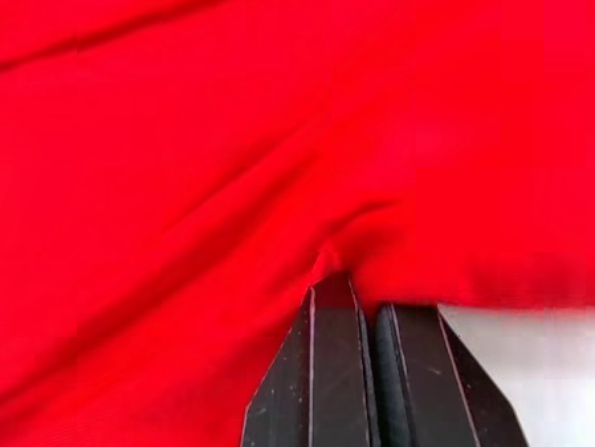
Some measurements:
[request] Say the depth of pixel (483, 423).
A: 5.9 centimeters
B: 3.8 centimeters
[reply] A
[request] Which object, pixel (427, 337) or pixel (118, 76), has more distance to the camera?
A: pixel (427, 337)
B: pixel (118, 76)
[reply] B
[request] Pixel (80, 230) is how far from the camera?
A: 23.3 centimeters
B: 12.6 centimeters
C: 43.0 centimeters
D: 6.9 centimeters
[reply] B
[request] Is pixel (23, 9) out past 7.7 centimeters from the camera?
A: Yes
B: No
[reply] A
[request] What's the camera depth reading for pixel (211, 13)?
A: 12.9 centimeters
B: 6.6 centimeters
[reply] A
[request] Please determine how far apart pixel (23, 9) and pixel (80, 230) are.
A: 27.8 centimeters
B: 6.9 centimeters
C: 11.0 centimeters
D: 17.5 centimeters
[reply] B
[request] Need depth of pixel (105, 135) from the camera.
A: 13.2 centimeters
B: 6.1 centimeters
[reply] A
